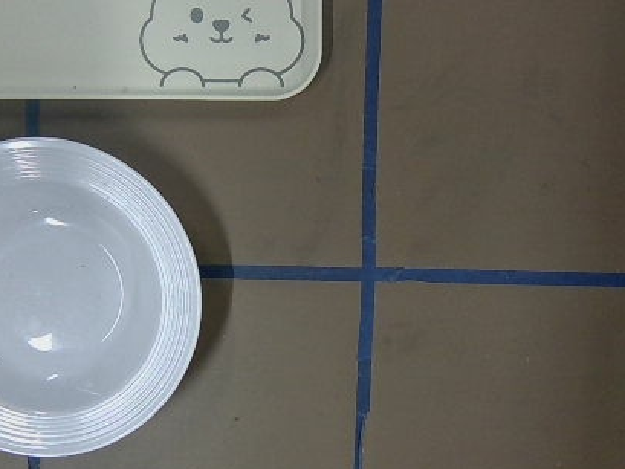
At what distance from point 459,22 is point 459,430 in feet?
0.965

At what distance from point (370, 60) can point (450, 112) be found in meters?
0.067

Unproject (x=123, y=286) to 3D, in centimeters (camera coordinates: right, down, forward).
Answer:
(-13.8, 3.8, 51.6)

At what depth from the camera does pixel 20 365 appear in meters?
0.515

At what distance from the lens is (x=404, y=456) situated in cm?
52.3

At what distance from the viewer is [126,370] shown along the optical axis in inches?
20.00

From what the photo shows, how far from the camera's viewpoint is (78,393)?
1.673 feet

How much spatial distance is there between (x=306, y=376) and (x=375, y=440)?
0.229 feet

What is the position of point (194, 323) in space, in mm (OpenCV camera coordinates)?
(-82, 62, 494)

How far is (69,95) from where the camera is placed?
1.669 feet

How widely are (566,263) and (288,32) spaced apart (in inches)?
10.15

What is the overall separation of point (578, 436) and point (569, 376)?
45 millimetres

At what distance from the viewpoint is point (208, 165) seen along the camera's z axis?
0.513 m

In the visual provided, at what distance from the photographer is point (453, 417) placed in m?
0.521

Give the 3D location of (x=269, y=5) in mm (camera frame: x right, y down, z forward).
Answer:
(-30, -161, 502)

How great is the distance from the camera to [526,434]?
20.48 inches

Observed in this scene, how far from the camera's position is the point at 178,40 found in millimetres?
505

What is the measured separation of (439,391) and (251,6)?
1.010 feet
